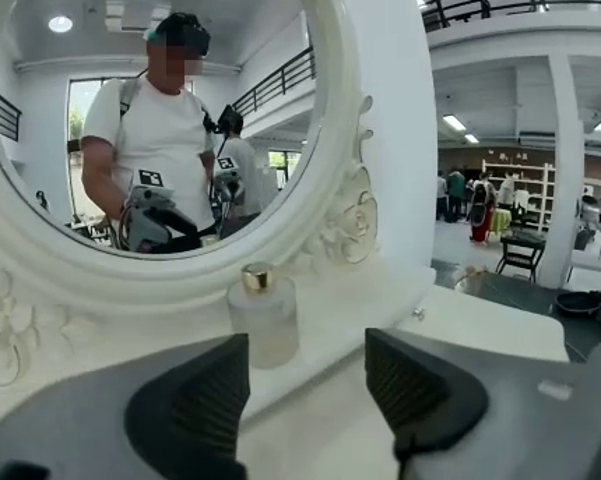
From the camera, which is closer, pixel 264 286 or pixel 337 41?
pixel 264 286

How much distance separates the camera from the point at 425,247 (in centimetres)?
81.8

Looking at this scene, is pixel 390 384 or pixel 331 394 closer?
pixel 390 384

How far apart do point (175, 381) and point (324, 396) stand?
0.271m

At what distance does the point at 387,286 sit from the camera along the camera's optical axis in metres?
0.347

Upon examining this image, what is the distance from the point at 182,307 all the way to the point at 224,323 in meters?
0.058

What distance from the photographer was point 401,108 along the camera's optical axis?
0.521 m

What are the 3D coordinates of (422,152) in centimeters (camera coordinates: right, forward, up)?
(44.0, 66.7, 31.3)

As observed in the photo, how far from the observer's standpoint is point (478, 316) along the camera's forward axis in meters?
0.362

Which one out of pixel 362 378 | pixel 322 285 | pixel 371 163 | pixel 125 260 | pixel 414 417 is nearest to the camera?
pixel 414 417

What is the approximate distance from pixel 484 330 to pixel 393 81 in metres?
0.642

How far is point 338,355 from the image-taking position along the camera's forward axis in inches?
8.56

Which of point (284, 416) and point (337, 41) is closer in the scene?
point (284, 416)

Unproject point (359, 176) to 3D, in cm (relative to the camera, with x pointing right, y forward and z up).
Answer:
(10.8, 36.9, 11.6)

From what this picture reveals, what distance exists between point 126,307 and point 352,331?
0.257 metres

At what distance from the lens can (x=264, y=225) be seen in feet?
0.930

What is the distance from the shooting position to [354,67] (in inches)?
11.89

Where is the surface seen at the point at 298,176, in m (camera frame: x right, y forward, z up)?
(-0.003, 0.324, 0.100)

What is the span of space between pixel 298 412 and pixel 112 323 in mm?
241

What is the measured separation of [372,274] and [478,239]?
4.895 m

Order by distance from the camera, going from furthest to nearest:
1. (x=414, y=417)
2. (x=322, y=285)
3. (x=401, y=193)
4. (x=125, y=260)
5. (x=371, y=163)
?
1. (x=401, y=193)
2. (x=371, y=163)
3. (x=322, y=285)
4. (x=125, y=260)
5. (x=414, y=417)

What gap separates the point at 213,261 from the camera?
0.745 feet

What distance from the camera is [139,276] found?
17.9 cm
